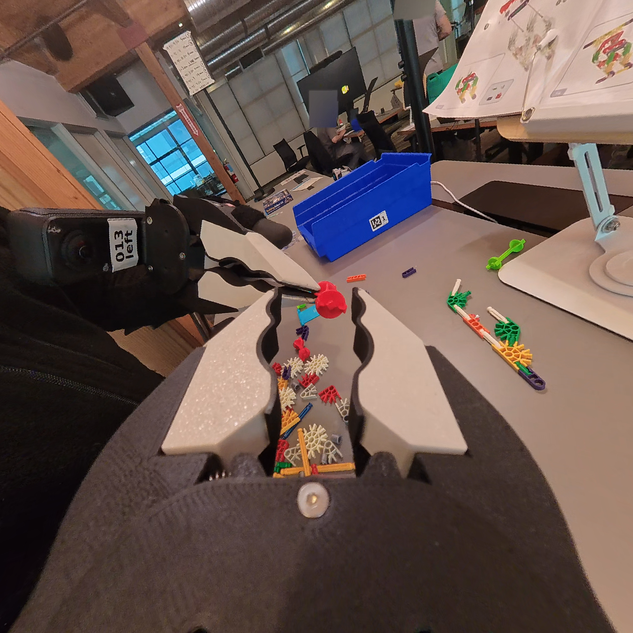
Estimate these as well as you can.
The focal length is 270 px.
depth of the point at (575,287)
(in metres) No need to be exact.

Approx. 0.30 metres

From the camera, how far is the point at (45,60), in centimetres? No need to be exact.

Approx. 337 centimetres

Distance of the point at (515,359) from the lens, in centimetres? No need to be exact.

Approx. 27 centimetres

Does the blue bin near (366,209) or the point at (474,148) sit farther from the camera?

The point at (474,148)

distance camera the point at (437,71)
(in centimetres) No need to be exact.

Approx. 291 centimetres

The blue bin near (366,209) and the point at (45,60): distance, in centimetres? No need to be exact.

Approx. 544 centimetres

